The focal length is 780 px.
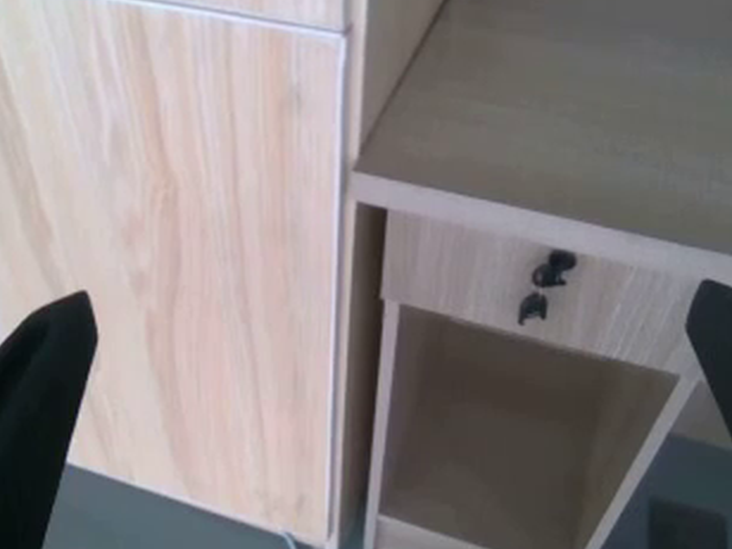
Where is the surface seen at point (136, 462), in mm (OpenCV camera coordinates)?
(-315, 260, 1030)

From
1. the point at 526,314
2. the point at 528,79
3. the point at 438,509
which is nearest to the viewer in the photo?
the point at 526,314

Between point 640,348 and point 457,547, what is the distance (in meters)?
0.478

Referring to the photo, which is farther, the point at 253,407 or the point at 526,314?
the point at 253,407

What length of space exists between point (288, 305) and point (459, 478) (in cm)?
46.6

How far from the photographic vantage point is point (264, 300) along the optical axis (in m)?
0.744

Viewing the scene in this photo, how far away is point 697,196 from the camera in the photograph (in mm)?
624

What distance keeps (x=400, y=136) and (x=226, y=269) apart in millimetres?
205

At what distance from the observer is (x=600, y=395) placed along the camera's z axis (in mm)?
1158

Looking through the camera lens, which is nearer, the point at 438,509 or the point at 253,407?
the point at 253,407

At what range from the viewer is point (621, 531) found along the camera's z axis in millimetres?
1135

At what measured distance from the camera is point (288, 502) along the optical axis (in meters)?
0.983

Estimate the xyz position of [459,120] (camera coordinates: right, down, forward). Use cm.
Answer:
(7.9, -12.7, 68.0)

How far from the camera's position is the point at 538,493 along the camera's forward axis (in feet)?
3.479

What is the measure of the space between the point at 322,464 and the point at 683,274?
47.7 centimetres

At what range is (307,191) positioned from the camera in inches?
25.36

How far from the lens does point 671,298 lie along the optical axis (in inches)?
24.56

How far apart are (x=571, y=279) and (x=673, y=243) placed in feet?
0.275

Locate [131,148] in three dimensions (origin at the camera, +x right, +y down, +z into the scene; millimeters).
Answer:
(-200, -105, 664)

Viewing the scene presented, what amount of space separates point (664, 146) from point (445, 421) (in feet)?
1.889

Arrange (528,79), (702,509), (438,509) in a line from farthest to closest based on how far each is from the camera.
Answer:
(702,509), (438,509), (528,79)

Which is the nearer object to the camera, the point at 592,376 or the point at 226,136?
the point at 226,136

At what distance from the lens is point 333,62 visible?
1.846 ft
